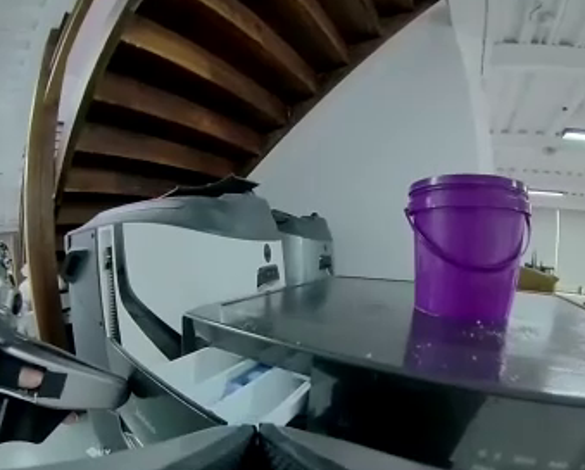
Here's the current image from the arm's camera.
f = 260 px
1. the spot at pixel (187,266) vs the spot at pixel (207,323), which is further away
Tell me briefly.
The spot at pixel (187,266) lies farther out.
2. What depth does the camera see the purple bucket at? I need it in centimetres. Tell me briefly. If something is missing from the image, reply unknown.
27.8 cm, roughly.
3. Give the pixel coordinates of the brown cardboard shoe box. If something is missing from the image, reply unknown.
unknown
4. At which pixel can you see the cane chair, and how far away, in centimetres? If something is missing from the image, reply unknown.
unknown
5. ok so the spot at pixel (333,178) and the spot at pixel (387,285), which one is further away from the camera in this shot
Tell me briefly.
The spot at pixel (333,178) is more distant.
